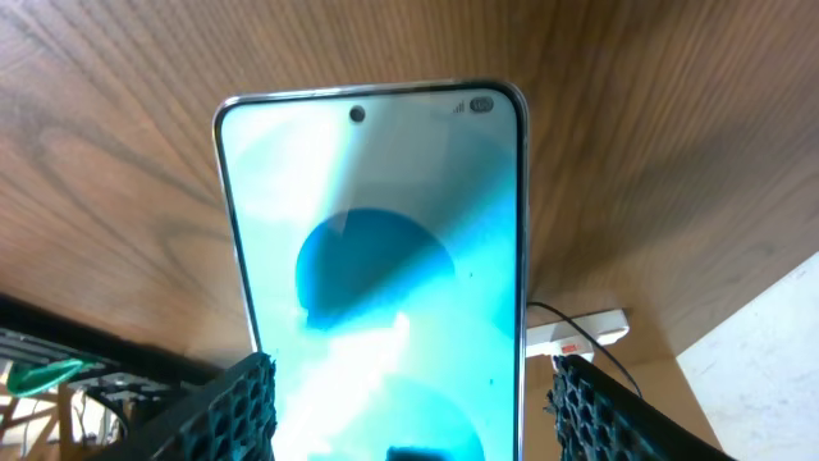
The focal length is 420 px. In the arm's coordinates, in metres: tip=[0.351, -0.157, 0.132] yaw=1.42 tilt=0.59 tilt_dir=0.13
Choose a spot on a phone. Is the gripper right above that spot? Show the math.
Phone: at (378, 231)
Spot straight below the gripper: (402, 343)
Offset right in the picture: about -0.003 m
Offset up in the picture: about 0.020 m
Picture right, in the arm's axes = (cos(yaw), sin(yaw)) = (cos(1.42), sin(1.42)) = (0.150, 0.989)
Picture up, in the arm's axes = (-sin(yaw), cos(yaw)) = (-0.989, 0.150)
Move = offset right * picture right + offset up * picture up = -0.003 * (0.150, 0.989) + 0.020 * (-0.989, 0.150) = (-0.020, 0.000) m
Goal = tip + move = (0.351, -0.157) + (-0.020, 0.000) = (0.331, -0.157) m
Length of the move = sqrt((-0.020)^2 + 0.000^2) = 0.02000 m
Lined up (within 0.02 m)? 0.02000 >= 0.02, so no
